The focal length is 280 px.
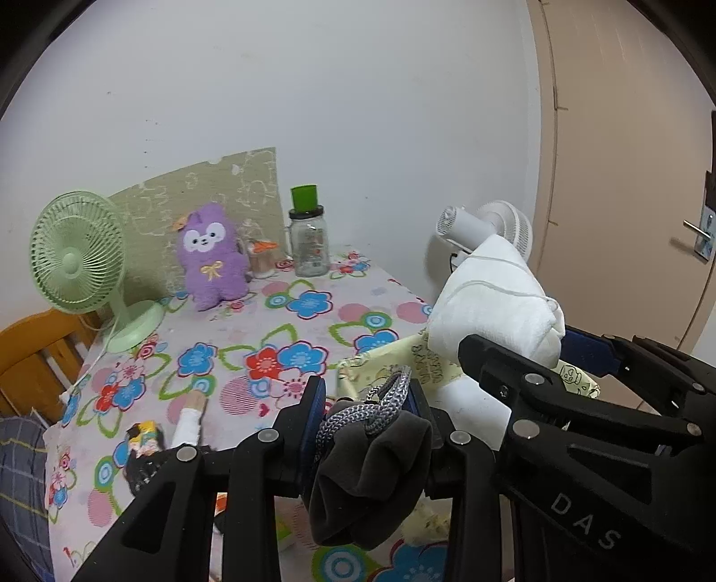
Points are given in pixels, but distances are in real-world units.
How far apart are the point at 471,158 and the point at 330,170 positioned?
1.662 ft

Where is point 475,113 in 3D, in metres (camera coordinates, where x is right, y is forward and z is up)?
(0.382, 0.684, 0.665)

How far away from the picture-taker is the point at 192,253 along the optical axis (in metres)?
0.465

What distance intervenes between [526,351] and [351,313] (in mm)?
369

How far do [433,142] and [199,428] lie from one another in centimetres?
87.1

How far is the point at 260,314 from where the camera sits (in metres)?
0.468

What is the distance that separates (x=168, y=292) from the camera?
56.2cm

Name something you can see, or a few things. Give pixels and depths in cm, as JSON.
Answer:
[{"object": "dark sock", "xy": [371, 474], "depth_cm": 6.2}]

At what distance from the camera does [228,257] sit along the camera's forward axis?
1.624ft

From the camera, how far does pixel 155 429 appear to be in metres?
0.241

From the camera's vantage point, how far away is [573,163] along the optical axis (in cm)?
71.0

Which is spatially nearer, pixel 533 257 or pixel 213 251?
pixel 213 251

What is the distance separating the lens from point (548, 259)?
3.282 feet

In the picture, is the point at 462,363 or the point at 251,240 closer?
the point at 462,363

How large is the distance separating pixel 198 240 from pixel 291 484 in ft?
1.789

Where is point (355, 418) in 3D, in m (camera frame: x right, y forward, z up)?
(-0.002, 0.088, -0.035)

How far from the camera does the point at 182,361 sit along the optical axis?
37.2 centimetres

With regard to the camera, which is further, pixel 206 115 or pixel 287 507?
pixel 206 115
